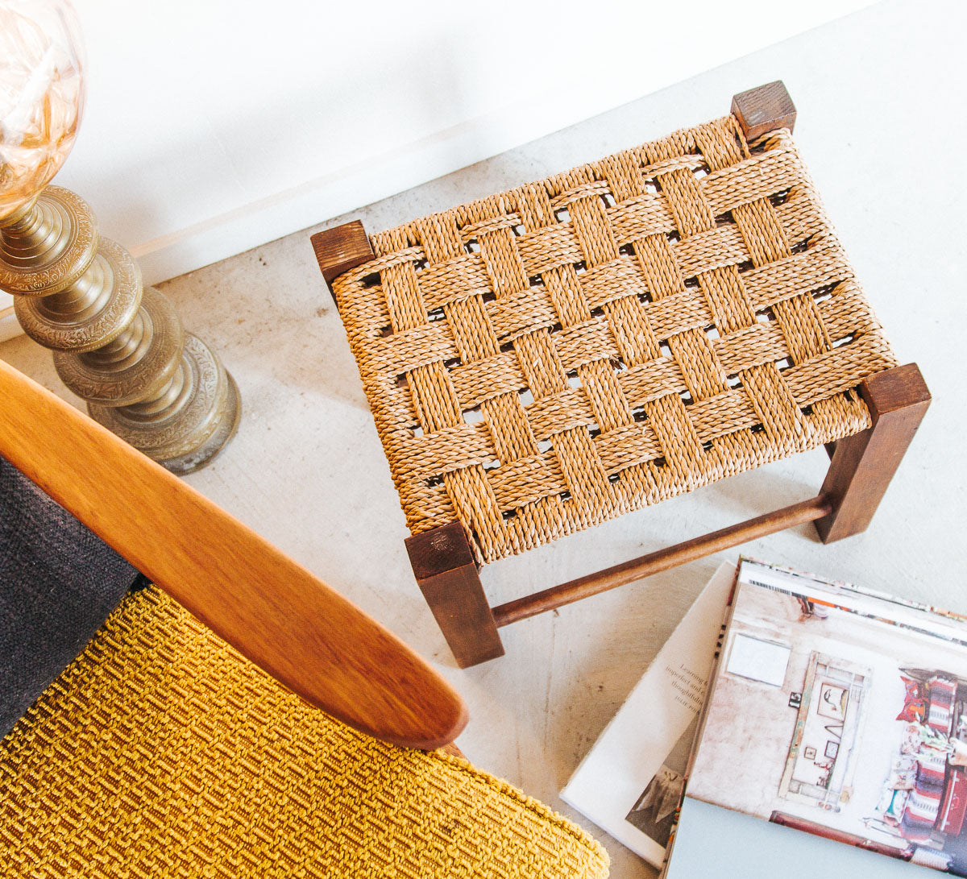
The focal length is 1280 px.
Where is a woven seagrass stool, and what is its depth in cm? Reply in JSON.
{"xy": [617, 358], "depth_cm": 94.7}
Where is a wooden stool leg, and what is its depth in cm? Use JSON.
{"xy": [872, 450], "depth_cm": 96.3}
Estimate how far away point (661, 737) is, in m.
1.085
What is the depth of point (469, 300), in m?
0.965
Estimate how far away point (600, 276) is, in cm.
96.0
